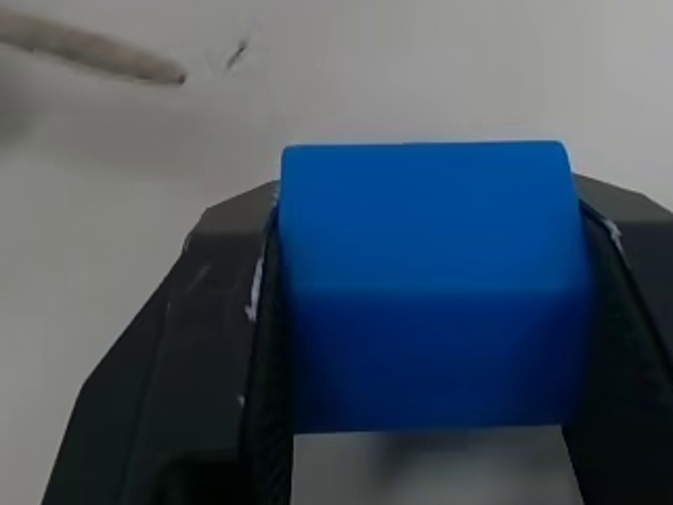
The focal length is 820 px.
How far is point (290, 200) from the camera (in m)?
0.081
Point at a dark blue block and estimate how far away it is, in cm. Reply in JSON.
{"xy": [435, 258], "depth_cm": 7.5}
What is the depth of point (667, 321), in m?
0.065
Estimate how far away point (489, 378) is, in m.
0.081
